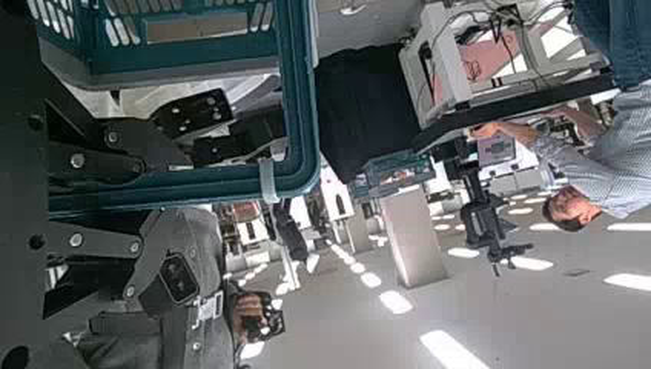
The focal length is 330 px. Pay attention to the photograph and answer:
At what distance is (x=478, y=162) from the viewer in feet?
6.791

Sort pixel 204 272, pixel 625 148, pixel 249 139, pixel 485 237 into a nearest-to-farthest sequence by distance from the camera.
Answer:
1. pixel 249 139
2. pixel 204 272
3. pixel 625 148
4. pixel 485 237

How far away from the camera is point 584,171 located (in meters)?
1.397

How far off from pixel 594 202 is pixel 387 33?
1.536 meters

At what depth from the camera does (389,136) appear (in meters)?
2.364

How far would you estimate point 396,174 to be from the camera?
7.761ft

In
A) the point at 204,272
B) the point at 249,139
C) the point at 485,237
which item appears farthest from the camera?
the point at 485,237

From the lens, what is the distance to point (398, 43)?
238.2cm

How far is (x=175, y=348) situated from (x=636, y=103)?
1815 mm

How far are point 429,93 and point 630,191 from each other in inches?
47.96

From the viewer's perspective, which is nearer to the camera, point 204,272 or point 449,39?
point 204,272

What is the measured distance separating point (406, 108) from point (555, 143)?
1049mm

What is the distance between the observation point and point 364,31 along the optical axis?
7.017 ft

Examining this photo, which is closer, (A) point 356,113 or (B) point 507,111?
(B) point 507,111

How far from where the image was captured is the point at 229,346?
945mm

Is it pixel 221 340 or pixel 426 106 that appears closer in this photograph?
pixel 221 340

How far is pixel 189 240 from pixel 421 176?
193.5 centimetres

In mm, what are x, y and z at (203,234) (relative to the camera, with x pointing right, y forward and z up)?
(-324, 868, -120)

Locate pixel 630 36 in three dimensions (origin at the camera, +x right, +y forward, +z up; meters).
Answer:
(1.142, 1.253, 0.576)

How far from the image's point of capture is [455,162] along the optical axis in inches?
84.04

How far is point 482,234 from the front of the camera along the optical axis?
7.079 feet

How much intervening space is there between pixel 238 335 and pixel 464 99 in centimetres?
153.5

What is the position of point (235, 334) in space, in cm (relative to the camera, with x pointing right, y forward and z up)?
(-27.0, 97.6, -43.0)
